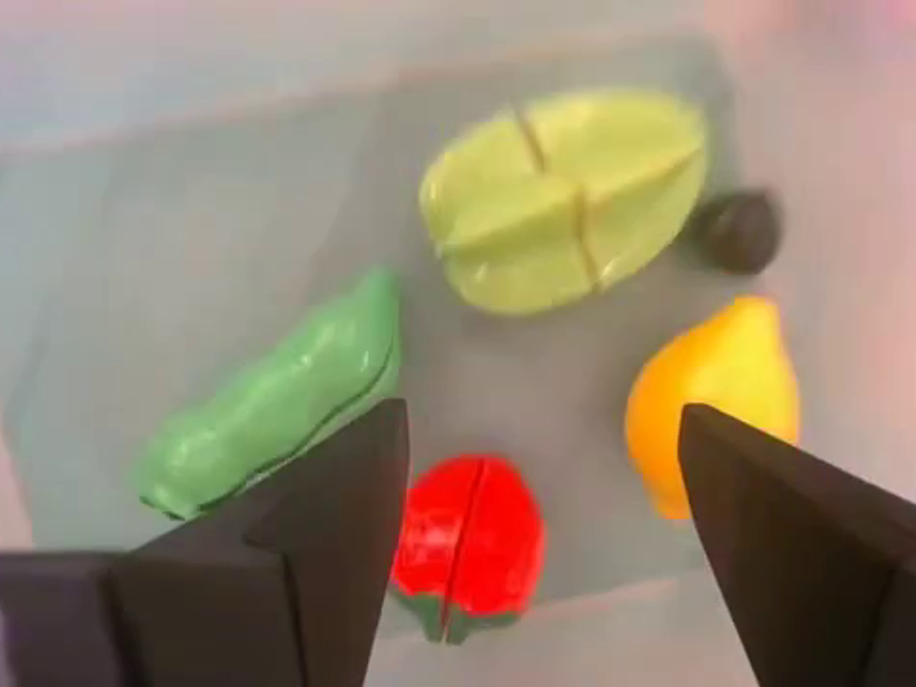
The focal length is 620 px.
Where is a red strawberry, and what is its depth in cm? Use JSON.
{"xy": [472, 546], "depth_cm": 15.2}
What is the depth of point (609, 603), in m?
0.188
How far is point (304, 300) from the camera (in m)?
0.178
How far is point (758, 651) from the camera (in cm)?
8.2
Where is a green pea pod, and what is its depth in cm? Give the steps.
Location: (323, 378)
Opposite edges: (141, 493), (398, 322)
Apparent span = sqrt((398 - 141)^2 + (493 - 322)^2) = 309 px
Physical span: about 7.9 cm
Depth = focal length * physical span / apparent span = 620 * 7.9 / 309 = 15.9 cm
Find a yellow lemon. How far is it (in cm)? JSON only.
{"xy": [722, 365], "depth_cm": 14.1}
